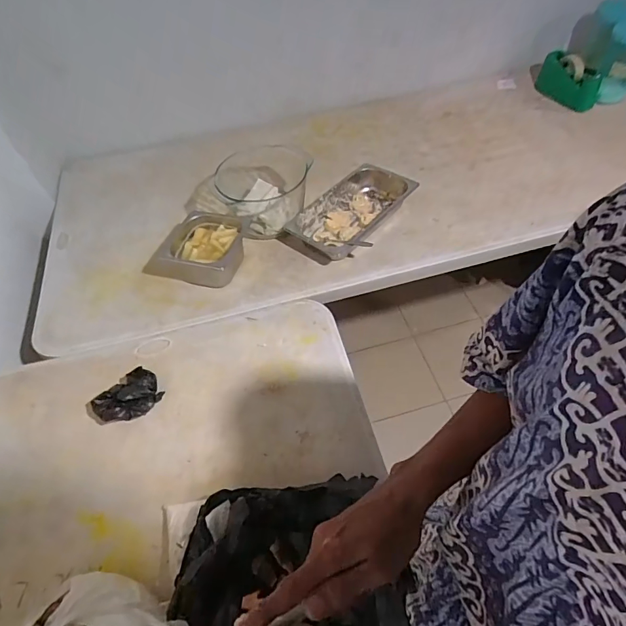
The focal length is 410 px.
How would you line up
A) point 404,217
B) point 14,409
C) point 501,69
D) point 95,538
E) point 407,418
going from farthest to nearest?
point 407,418, point 501,69, point 404,217, point 14,409, point 95,538

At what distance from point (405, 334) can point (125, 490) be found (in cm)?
116.8

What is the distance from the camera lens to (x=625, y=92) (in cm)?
109.3

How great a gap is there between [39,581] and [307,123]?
1200 mm

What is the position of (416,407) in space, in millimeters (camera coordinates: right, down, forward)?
(364, 333, 1444)

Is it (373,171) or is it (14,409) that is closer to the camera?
(14,409)

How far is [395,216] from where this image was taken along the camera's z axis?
100.4cm

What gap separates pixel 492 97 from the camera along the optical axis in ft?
3.874

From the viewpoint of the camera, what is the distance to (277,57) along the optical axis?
3.168 feet

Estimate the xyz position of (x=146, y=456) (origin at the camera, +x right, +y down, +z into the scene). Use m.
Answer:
(-0.295, 0.255, 0.728)

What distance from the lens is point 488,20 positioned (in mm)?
911

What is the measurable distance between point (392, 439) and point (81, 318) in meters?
0.995

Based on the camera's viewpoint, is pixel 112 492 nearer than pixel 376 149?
Yes

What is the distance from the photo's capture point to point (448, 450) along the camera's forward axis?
39.4cm

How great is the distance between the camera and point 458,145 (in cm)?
113.6

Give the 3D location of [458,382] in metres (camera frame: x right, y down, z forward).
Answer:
(0.518, 0.250, 1.471)

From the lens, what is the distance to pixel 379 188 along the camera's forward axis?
105.7 centimetres

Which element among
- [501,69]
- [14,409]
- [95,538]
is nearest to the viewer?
[95,538]

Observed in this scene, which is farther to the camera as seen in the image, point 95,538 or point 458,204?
point 458,204

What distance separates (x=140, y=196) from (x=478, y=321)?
49.52 inches

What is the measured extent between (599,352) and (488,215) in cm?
82.8

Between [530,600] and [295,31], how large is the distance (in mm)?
924

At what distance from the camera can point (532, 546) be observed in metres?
0.284
